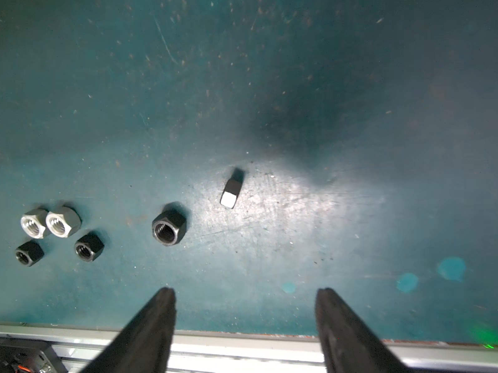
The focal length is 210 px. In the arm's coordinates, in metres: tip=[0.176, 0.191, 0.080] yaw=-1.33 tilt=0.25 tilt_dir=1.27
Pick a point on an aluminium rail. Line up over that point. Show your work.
Aluminium rail: at (259, 348)
Going straight down, the gripper lands at: (260, 222)
Error right in the image ≈ 0.003 m
Error up in the image ≈ -0.131 m
Image right, in the arm's axes = (cos(yaw), sin(yaw)) = (cos(-1.33), sin(-1.33)) = (0.238, -0.971)
Image up, in the arm's axes = (-sin(yaw), cos(yaw)) = (0.971, 0.238)
Move = error right × image right + error up × image up = 0.003 × (0.238, -0.971) + (-0.131) × (0.971, 0.238) = (-0.126, -0.034) m
New position = tip + move = (0.176, 0.191) + (-0.126, -0.034) = (0.050, 0.157) m
Length of the move = √((-0.126)² + (-0.034)²) = 0.131 m
Lined up to begin with (within 0.02 m)? 0.131 ≥ 0.02, so no
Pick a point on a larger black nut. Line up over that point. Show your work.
Larger black nut: at (168, 227)
Going straight down, the gripper lands at: (260, 222)
Error right in the image ≈ -0.075 m
Error up in the image ≈ -0.011 m
Image right, in the arm's axes = (cos(yaw), sin(yaw)) = (cos(-1.33), sin(-1.33)) = (0.238, -0.971)
Image up, in the arm's axes = (-sin(yaw), cos(yaw)) = (0.971, 0.238)
Move = error right × image right + error up × image up = -0.075 × (0.238, -0.971) + (-0.011) × (0.971, 0.238) = (-0.029, 0.070) m
New position = tip + move = (0.176, 0.191) + (-0.029, 0.070) = (0.147, 0.261) m
Length of the move = √((-0.029)² + 0.070²) = 0.076 m
Lined up to begin with (within 0.02 m)? 0.076 ≥ 0.02, so no
